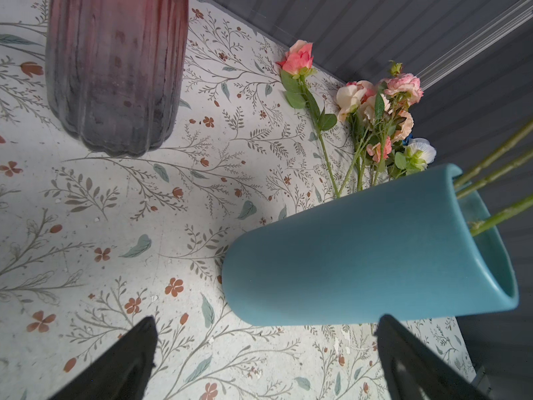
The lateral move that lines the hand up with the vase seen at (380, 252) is 58 mm right.
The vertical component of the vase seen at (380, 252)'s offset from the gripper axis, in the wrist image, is 14 mm up.
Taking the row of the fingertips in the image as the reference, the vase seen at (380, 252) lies above it.
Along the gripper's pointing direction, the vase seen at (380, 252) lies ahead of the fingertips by 28 mm.
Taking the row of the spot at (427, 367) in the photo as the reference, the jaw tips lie above it.
